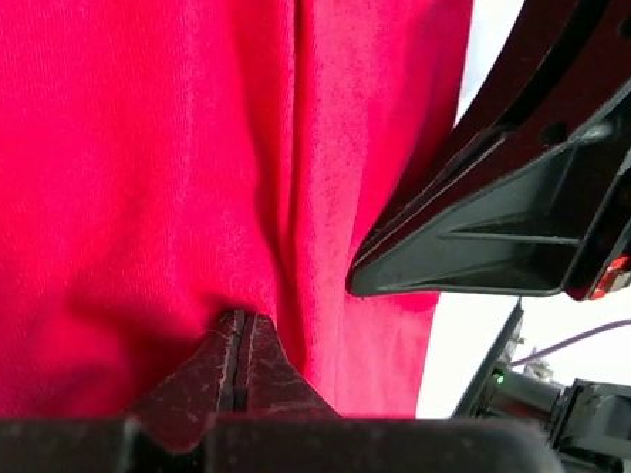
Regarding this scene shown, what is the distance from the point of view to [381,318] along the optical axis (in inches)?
9.28

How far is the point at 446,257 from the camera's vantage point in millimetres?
203

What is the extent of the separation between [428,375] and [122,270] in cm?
28.5

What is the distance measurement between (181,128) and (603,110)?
0.13m

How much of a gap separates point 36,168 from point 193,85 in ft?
0.12

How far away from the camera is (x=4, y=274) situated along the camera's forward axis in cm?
9.5

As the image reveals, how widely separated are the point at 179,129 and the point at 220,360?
47mm

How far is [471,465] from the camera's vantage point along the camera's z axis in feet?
0.11

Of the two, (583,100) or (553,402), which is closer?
(583,100)

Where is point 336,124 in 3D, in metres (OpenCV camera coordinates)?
(0.005, -0.030, 0.153)

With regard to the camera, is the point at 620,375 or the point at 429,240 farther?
the point at 620,375

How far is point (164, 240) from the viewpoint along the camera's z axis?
11.5 cm

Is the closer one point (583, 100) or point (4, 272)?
point (4, 272)

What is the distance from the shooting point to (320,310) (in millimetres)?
162

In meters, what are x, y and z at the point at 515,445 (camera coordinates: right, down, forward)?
(0.012, 0.013, 0.034)

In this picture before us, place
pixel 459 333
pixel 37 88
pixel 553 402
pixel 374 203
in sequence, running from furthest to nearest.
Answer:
pixel 553 402 > pixel 459 333 > pixel 374 203 > pixel 37 88

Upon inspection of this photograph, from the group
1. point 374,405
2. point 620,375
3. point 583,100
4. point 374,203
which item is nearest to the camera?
point 583,100

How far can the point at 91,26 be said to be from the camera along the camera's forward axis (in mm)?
96

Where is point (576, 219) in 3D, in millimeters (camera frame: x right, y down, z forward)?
(90, -6, 201)

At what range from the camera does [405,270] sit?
0.653 ft

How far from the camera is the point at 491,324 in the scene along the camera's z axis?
49.4 centimetres

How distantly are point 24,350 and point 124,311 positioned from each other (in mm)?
21

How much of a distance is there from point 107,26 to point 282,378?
0.228 ft
